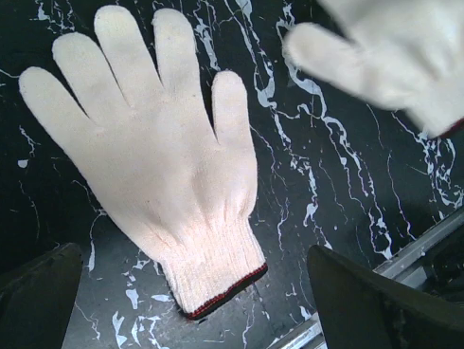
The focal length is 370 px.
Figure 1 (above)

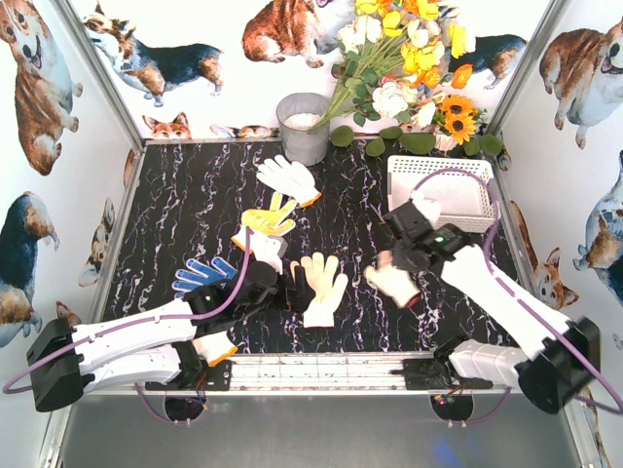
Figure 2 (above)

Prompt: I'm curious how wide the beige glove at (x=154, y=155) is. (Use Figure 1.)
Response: 7.7 inches.

